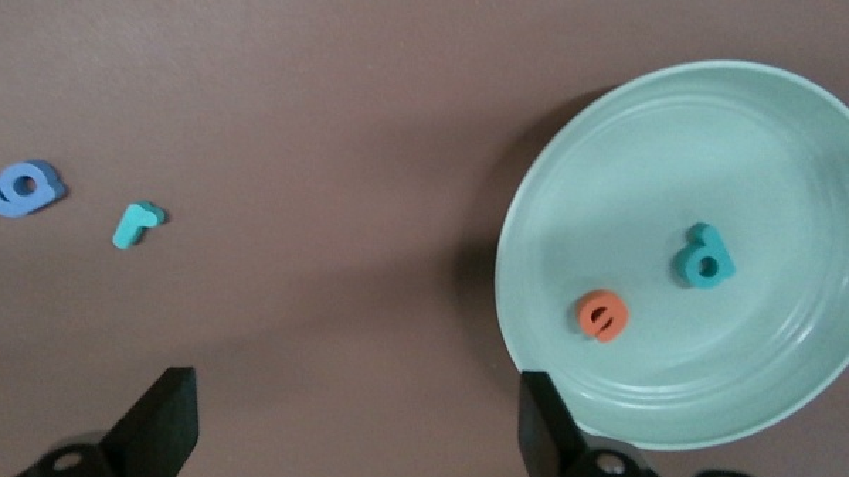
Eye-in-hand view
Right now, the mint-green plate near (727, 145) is 0.221 meters from the gripper tips.
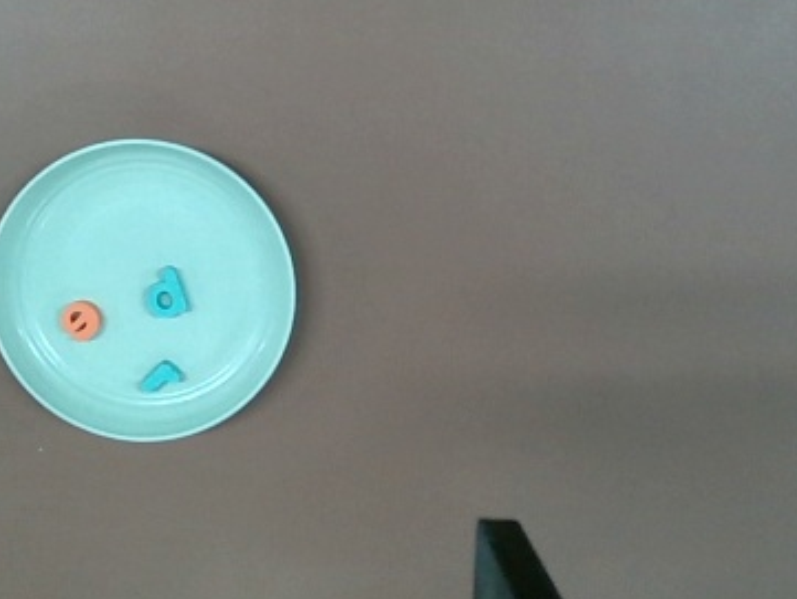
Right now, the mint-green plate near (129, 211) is 0.411 meters from the gripper tips.
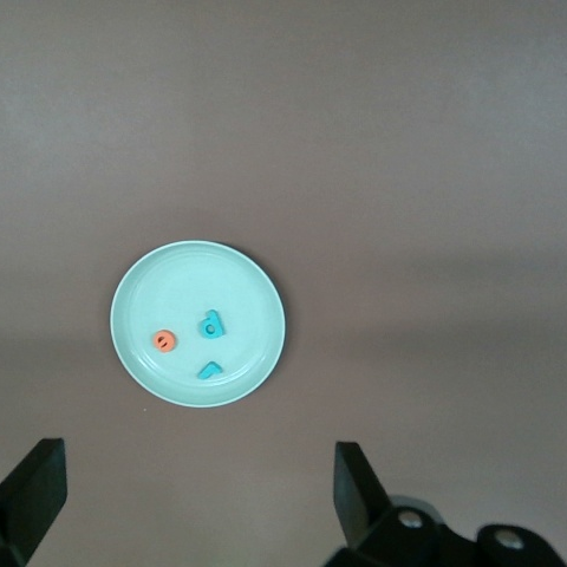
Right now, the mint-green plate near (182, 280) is 0.371 meters from the gripper tips.
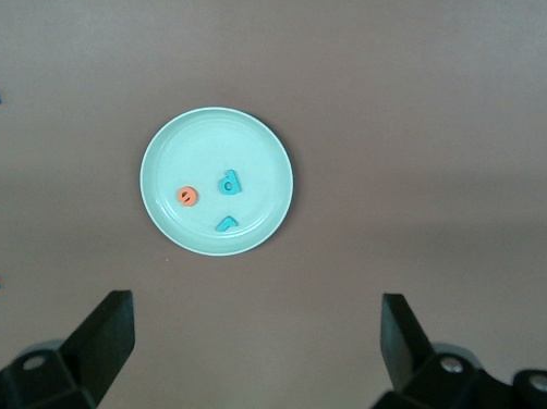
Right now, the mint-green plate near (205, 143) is 0.413 meters from the gripper tips.
